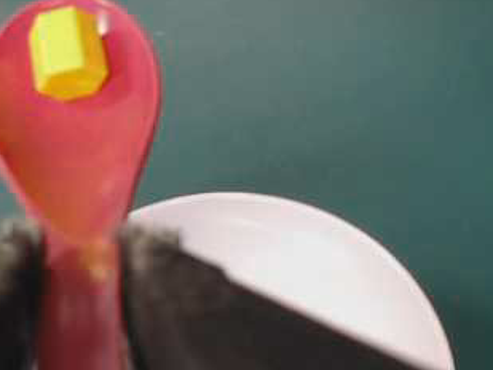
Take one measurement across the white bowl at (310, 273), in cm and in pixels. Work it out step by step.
True span ~ 10.0 cm
Opposite edges: (177, 197), (441, 322)
Span in pixels = sqrt((441 - 177)**2 + (322 - 197)**2) = 292 px
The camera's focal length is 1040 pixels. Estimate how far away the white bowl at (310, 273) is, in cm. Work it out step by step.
Distance = focal length * true span / span in pixels = 1040 * 10.0 / 292 = 35.6 cm
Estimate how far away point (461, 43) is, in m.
0.462
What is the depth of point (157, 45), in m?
0.510
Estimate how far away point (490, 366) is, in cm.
37.4
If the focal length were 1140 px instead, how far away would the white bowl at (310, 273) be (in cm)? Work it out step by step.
Distance = focal length * true span / span in pixels = 1140 * 10.0 / 292 = 39.0 cm
